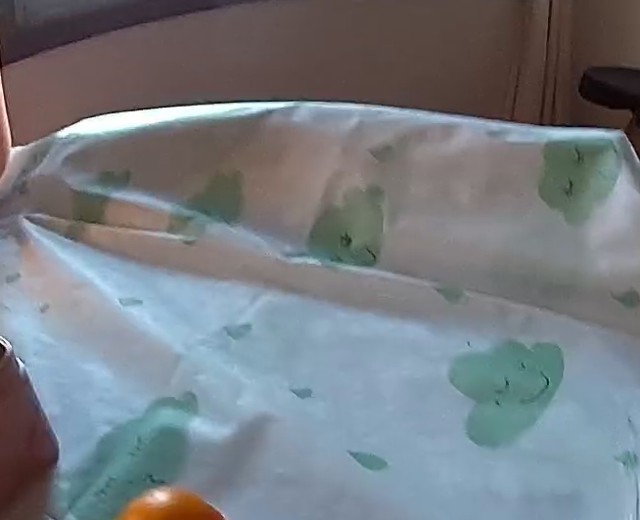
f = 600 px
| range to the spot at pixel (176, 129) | 0.40 metres |
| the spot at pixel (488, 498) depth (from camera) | 0.17 metres |
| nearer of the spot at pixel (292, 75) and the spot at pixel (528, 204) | The spot at pixel (528, 204) |
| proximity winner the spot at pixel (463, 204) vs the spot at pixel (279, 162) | The spot at pixel (463, 204) |
